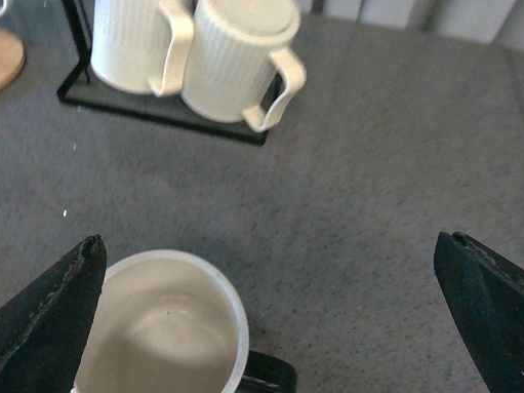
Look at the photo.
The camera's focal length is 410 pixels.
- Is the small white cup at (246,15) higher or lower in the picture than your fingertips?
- higher
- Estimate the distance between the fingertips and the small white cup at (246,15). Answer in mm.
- roughly 222 mm
